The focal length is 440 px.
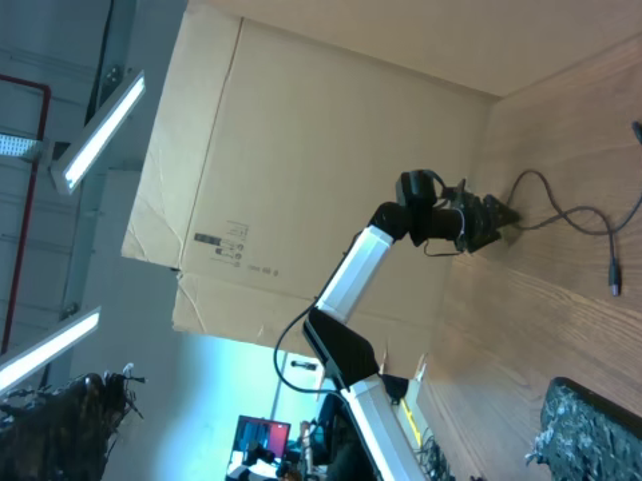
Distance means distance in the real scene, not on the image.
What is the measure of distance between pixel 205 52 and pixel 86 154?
2.02m

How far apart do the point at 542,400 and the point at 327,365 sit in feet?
1.02

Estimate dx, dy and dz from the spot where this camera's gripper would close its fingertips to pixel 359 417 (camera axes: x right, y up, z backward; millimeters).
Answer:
(53, -221, -528)

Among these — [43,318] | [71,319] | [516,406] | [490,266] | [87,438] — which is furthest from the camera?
[43,318]

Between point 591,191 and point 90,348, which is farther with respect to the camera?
point 90,348

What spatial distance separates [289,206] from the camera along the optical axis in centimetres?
104.9

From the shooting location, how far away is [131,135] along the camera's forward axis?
3.33 meters

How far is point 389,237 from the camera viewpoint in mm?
743

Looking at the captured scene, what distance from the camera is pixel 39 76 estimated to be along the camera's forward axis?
2.96 metres

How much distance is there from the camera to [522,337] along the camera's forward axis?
0.69 m

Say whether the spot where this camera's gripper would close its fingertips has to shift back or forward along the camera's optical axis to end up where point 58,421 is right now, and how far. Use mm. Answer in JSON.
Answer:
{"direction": "back", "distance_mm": 20}

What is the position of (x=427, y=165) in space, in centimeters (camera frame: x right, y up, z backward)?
(26.8, 19.0, -108.4)

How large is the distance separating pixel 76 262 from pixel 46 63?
1.39m

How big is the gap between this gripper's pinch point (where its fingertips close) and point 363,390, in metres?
0.56

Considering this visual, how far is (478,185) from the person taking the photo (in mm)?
999

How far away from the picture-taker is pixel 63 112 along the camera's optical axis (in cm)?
299.7

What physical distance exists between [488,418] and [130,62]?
10.978 feet

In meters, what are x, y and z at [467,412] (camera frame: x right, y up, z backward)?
(0.275, -0.322, -0.804)

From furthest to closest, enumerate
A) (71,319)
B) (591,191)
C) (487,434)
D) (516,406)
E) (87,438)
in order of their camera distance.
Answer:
1. (71,319)
2. (487,434)
3. (516,406)
4. (591,191)
5. (87,438)

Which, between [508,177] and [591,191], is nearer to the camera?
[591,191]

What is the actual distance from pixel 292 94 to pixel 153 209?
42.9 cm

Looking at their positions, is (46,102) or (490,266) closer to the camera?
(490,266)

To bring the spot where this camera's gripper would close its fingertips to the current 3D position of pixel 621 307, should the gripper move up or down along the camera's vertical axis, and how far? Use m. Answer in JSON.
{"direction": "down", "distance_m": 0.046}

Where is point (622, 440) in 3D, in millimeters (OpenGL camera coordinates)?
(49, -32, -68)

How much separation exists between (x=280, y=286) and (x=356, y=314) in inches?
7.98

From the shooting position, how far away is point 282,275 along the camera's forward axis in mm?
1051

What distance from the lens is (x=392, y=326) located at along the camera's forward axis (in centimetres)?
108.9
